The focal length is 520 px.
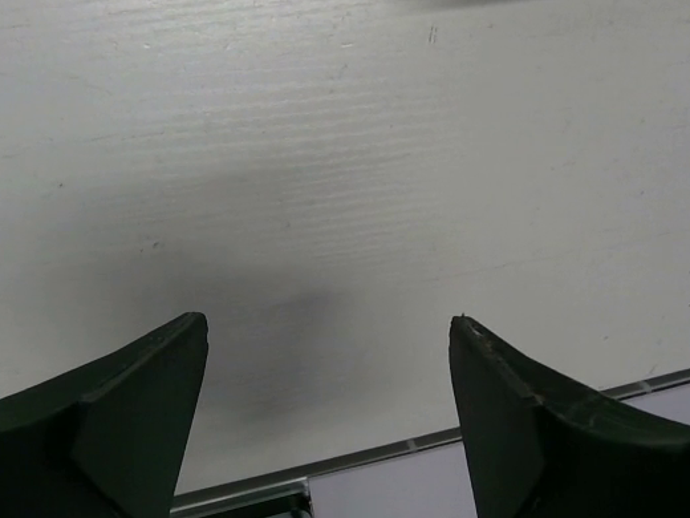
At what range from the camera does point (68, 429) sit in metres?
0.08

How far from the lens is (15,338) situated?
21.8cm

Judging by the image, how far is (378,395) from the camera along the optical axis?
10.63 inches

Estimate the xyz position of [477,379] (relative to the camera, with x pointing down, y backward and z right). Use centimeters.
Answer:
(2.7, -11.7, 3.0)

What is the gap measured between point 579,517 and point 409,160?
181 mm

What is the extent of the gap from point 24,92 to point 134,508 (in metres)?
0.16

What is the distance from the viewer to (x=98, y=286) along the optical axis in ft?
0.72

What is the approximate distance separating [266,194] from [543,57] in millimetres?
135

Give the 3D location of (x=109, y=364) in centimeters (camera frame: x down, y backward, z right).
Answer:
(2.1, -10.2, -4.7)

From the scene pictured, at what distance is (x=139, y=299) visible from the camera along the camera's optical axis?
0.23 metres

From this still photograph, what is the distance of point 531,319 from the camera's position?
0.28 m

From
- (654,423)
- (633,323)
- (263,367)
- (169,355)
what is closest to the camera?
(654,423)

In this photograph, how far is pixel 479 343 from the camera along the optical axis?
117 mm

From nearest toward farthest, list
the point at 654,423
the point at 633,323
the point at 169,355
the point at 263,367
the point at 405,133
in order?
the point at 654,423 < the point at 169,355 < the point at 405,133 < the point at 263,367 < the point at 633,323

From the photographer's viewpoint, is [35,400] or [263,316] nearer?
[35,400]

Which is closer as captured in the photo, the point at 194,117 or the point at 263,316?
the point at 194,117

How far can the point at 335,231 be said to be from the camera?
0.23 metres

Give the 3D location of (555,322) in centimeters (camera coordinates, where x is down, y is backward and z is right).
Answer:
(3.4, -27.9, 11.3)

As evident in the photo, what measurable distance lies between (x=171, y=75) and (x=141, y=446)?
0.476 feet

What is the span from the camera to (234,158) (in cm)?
21.3

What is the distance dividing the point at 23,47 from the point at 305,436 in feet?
0.69

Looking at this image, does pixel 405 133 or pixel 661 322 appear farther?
pixel 661 322
